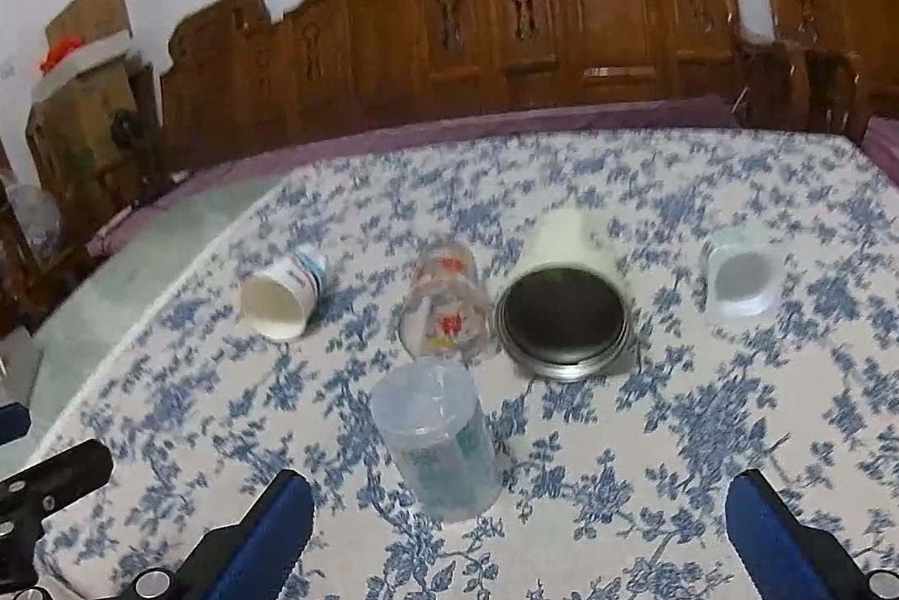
If the picture were mirrored top-to-bottom, would the white paper cup located at x=280, y=297 then sit nearer the top edge than the translucent bluish plastic cup located at x=427, y=413?
Answer:
no
If image x increased to the left instead, would the x of the translucent bluish plastic cup located at x=427, y=413 minus the x of the white paper cup located at x=280, y=297 be positive or negative?
Answer:
negative
With pixel rows counted downward from the top edge, which has the smaller row number, the white paper cup located at x=280, y=297 or the translucent bluish plastic cup located at x=427, y=413?
Answer:
the white paper cup
Suppose you skip the white paper cup located at x=280, y=297 except when it is nearer the camera than the translucent bluish plastic cup located at x=427, y=413. Do you skip the white paper cup located at x=280, y=297?
Answer:
yes
Viewing this photo the right way up, on which side of the white paper cup located at x=280, y=297 does the translucent bluish plastic cup located at x=427, y=413 appear: left or right?
Answer:
right
